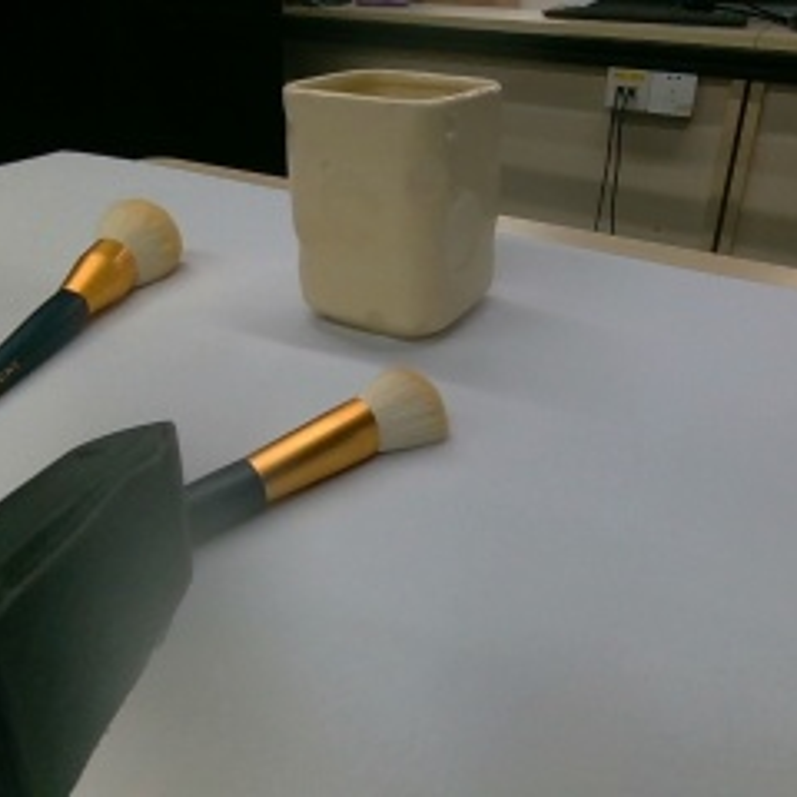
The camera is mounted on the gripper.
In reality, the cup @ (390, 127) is 9 centimeters wide.
